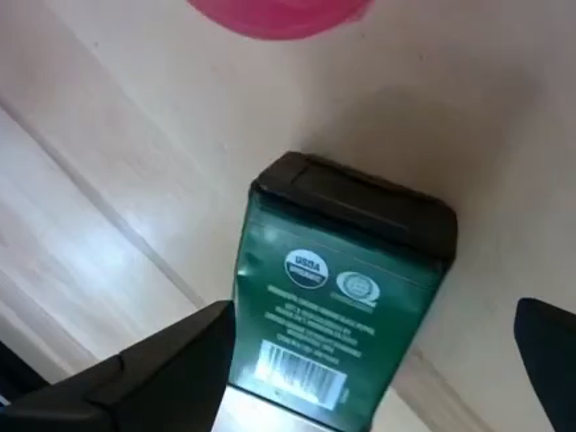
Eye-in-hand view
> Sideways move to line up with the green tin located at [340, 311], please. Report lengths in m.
left by 0.009 m
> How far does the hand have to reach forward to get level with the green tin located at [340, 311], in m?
0.013 m
